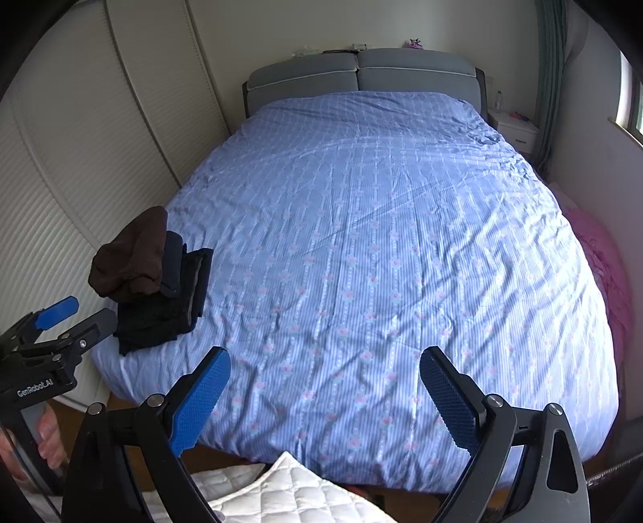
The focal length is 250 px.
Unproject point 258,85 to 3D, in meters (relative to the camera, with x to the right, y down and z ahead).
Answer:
(-0.542, -1.537, 1.512)

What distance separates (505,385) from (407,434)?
0.212 m

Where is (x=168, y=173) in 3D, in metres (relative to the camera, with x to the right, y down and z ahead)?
(-1.267, -0.835, 1.586)

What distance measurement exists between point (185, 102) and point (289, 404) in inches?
93.12

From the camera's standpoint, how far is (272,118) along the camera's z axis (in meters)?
1.331

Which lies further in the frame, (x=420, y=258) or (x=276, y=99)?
(x=276, y=99)

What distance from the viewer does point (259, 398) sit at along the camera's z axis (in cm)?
44.0

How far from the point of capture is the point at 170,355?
0.513m

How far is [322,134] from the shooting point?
3.498 feet

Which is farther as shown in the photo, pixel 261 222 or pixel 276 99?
pixel 276 99

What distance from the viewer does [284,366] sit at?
0.464 m

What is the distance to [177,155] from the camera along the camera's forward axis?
1.621 meters

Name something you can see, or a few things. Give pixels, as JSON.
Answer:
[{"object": "brown garment", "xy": [128, 257]}]

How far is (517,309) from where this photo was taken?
0.426 metres

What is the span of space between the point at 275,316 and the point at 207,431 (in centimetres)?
31.6

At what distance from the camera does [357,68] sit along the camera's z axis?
4.304 ft

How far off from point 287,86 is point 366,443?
208.5cm
